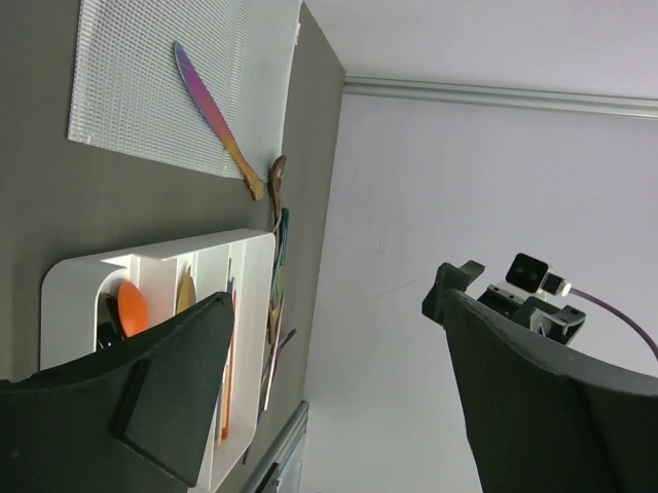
Operator: The spot at (538, 466) closer than the spot at (379, 405)?
Robot: yes
Operator: What's the extra depth of the spot at (421, 334) beyond the spot at (273, 107)?
Robot: 373 mm
Operator: Guess how far the spot at (588, 214) is from the lens.
Robot: 765 mm
Operator: Of the spot at (467, 390) and the spot at (169, 14), which sits deeper in the scene?
Robot: the spot at (169, 14)
Operator: Estimate, in the real 3D scene, the distance from the spot at (588, 214) to the spot at (379, 405).
Robot: 583 mm
Operator: Any idea how far the spot at (421, 334) is from the spot at (467, 390)?
Robot: 765 mm
